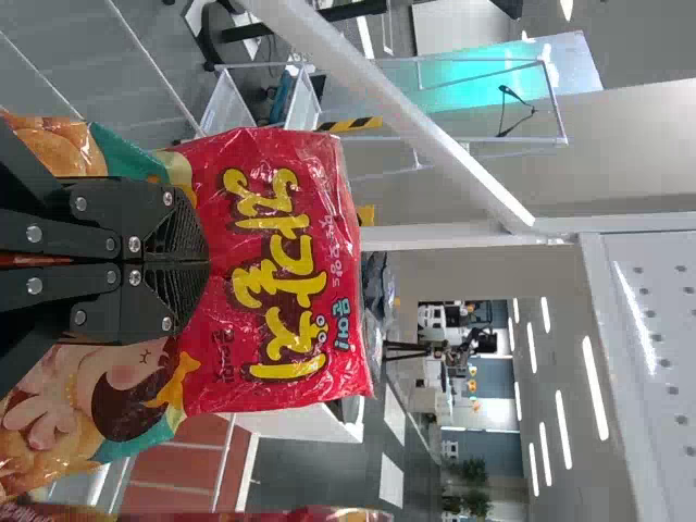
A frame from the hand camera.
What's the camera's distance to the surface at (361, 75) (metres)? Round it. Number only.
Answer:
0.2
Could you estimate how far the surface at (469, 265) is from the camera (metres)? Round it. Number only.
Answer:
2.1
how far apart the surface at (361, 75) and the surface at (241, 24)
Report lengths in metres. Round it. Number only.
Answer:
2.7
